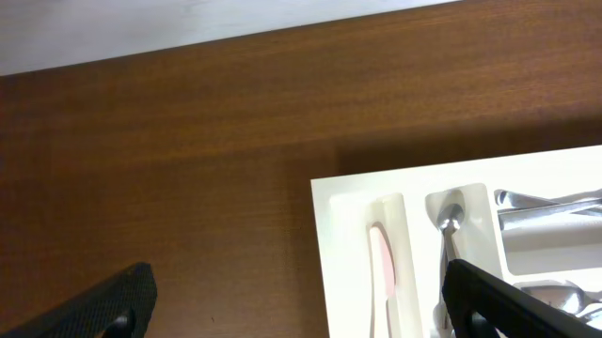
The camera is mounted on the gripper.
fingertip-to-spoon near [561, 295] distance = 36.6 cm.
